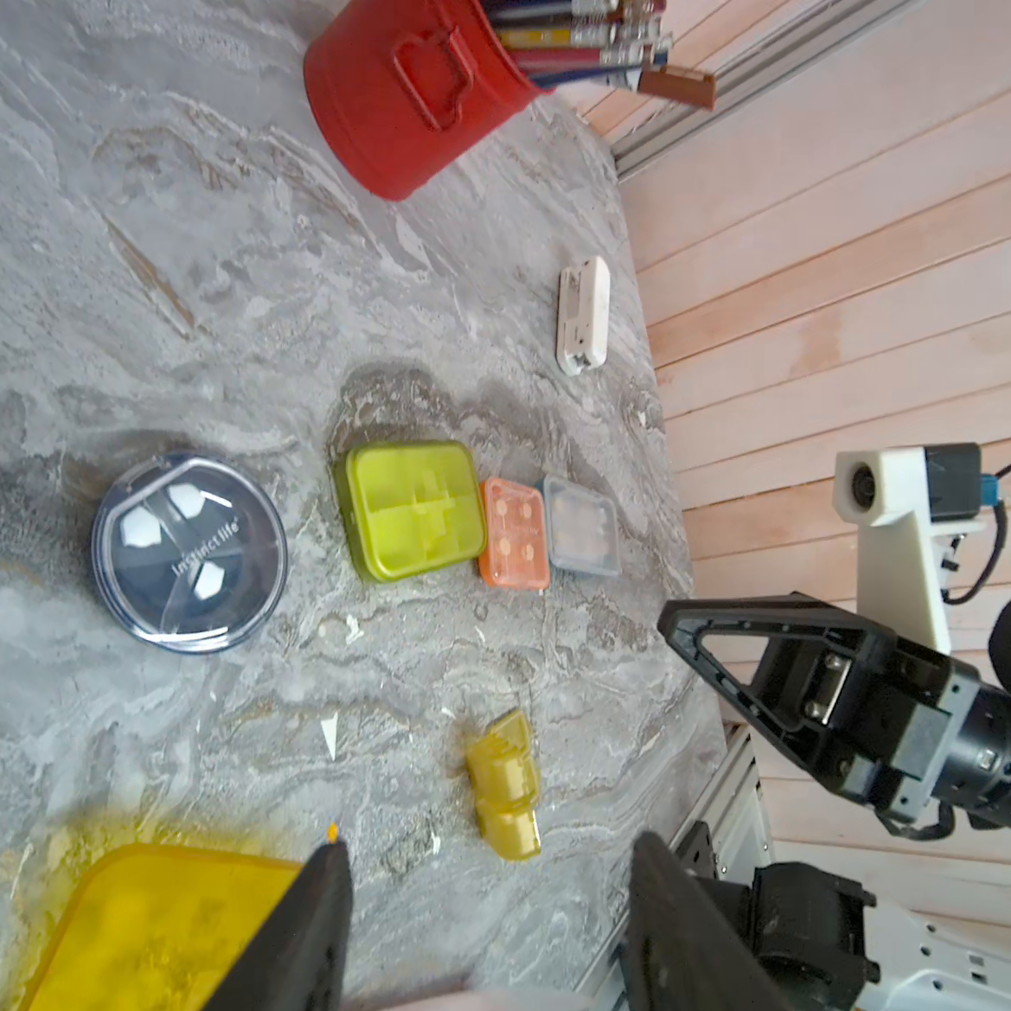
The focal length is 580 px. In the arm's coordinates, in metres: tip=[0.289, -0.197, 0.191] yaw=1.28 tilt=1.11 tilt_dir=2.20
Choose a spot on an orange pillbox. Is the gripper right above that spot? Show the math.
Orange pillbox: at (513, 559)
Where the gripper would land: (96, 798)
Error right in the picture ≈ 0.215 m
Error up in the picture ≈ 0.124 m
Picture right, in the arm's axes = (cos(yaw), sin(yaw)) = (cos(1.28), sin(1.28)) = (0.287, 0.958)
Picture up, in the arm's axes = (-sin(yaw), cos(yaw)) = (-0.958, 0.287)
Move = error right × picture right + error up × picture up = 0.215 × (0.287, 0.958) + 0.124 × (-0.958, 0.287) = (-0.057, 0.242) m
New position = tip + move = (0.289, -0.197) + (-0.057, 0.242) = (0.232, 0.045) m
Distance to move = √((-0.057)² + 0.242²) = 0.249 m
Lined up (within 0.02 m)? 0.249 ≥ 0.02, so no
